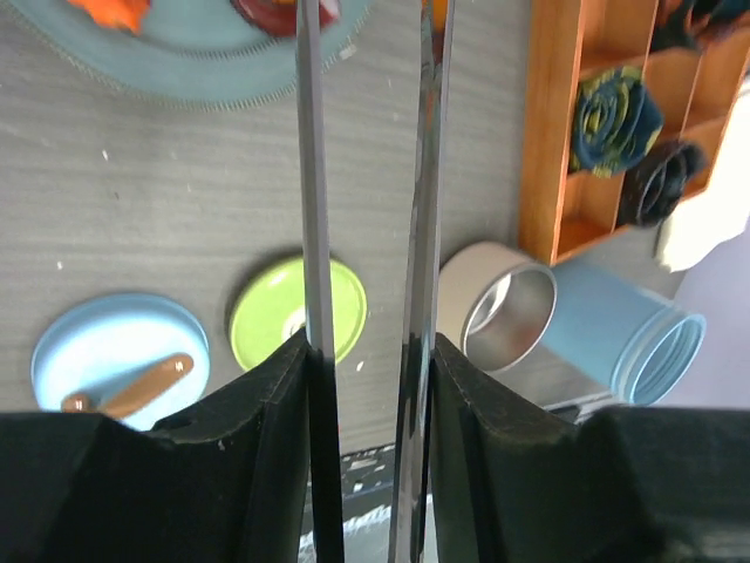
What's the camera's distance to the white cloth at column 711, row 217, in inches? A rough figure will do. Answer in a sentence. Measured from the camera, the white cloth at column 711, row 217 is 24 inches away.
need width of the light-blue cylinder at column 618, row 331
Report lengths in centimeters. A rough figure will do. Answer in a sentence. The light-blue cylinder at column 618, row 331 is roughly 10 centimeters across.
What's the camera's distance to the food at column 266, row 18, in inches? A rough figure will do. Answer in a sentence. Seen from the camera, the food at column 266, row 18 lies at a depth of 10 inches.
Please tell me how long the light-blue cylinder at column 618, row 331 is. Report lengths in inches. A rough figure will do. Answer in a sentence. At full length, the light-blue cylinder at column 618, row 331 measures close to 6 inches.
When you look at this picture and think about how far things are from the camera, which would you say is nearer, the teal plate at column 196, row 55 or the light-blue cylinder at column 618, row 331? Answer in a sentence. Depth-wise, of the teal plate at column 196, row 55 and the light-blue cylinder at column 618, row 331, the nearer is the teal plate.
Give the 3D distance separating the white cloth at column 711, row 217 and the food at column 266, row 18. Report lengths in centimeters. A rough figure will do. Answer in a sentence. From the white cloth at column 711, row 217 to the food at column 266, row 18 it is 64 centimeters.
